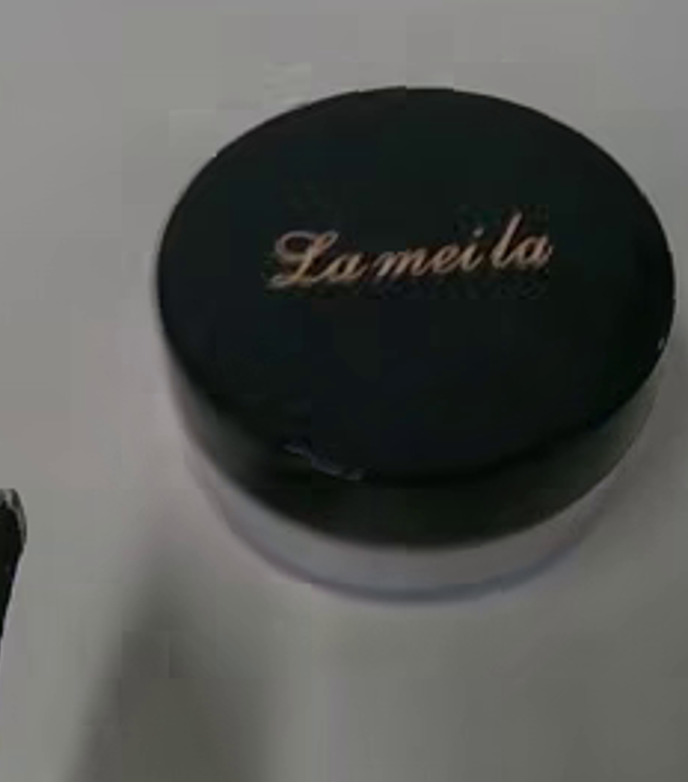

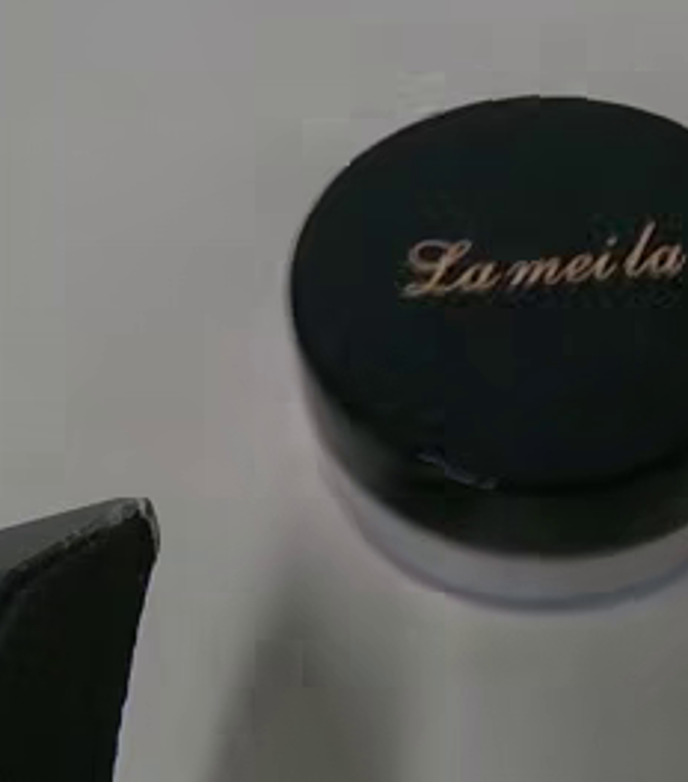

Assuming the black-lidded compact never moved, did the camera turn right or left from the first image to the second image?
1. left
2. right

1

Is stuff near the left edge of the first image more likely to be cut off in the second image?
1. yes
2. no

2

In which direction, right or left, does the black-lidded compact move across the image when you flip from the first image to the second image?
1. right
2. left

1

